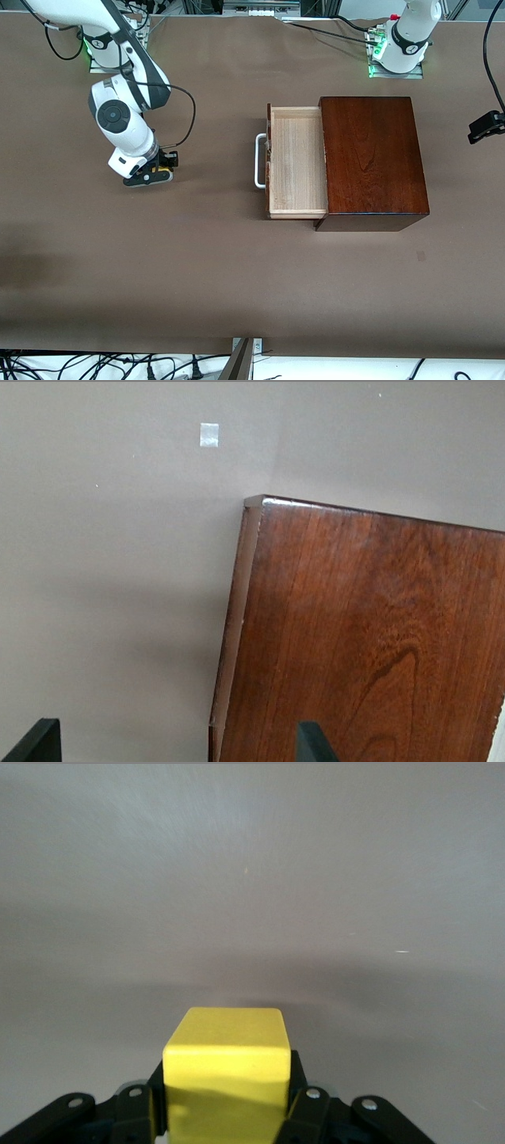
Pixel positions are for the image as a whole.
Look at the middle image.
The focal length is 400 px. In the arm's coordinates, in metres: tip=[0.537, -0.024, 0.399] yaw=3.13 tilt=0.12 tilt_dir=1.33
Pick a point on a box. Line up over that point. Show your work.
Box: at (376, 656)
Going straight down, the gripper lands at: (204, 565)
Offset right in the picture: about 0.163 m
Offset up in the picture: about -0.050 m
Picture right, in the arm's axes = (cos(yaw), sin(yaw)) = (cos(3.13), sin(3.13)) = (-1.000, 0.012)
Picture up, in the arm's axes = (-sin(yaw), cos(yaw)) = (-0.012, -1.000)
Move = offset right * picture right + offset up * picture up = 0.163 * (-1.000, 0.012) + (-0.050) * (-0.012, -1.000) = (-0.162, 0.052) m
Target = tip + move = (0.537, -0.024) + (-0.162, 0.052) = (0.375, 0.028) m
Length of the move = sqrt((-0.162)^2 + 0.052^2) = 0.170 m
Lined up to begin with (within 0.02 m)? 0.170 >= 0.02, so no
